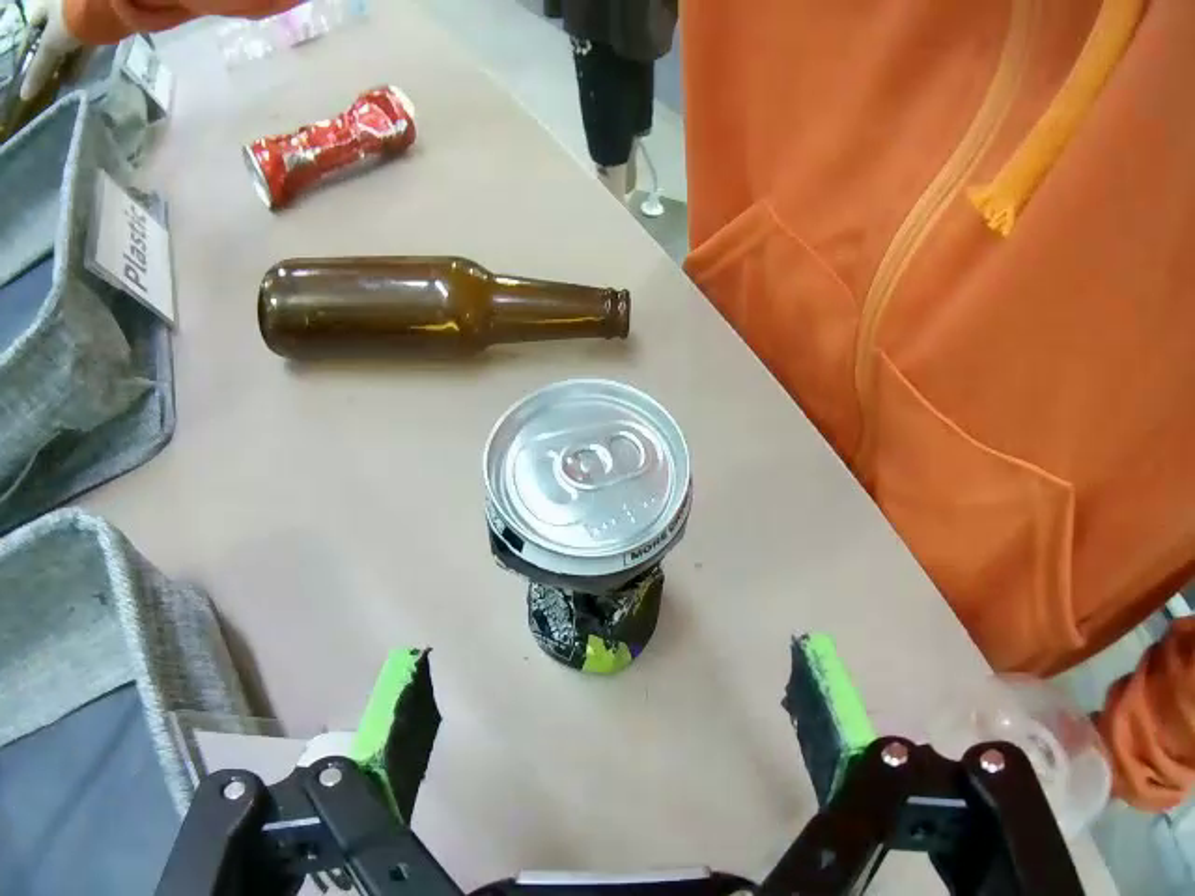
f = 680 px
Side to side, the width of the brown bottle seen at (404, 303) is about 4.8 centimetres.
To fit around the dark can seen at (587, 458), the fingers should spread 5.0 centimetres.
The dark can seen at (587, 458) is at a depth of 17.8 centimetres.
